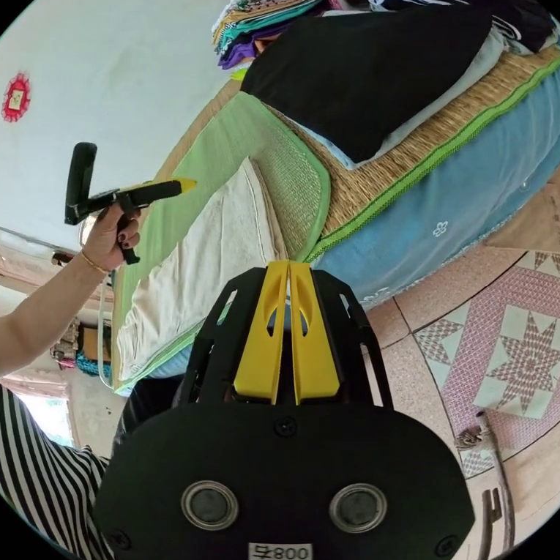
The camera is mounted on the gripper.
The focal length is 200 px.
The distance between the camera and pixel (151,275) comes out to sixty-nine centimetres.
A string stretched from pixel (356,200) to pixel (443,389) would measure eighty-five centimetres.
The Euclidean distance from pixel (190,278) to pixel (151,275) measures thirty-three centimetres.
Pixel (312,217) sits twenty-eight centimetres from the camera.
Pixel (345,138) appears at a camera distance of twenty centimetres.
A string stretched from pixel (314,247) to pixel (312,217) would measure five centimetres.
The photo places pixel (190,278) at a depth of forty-eight centimetres.
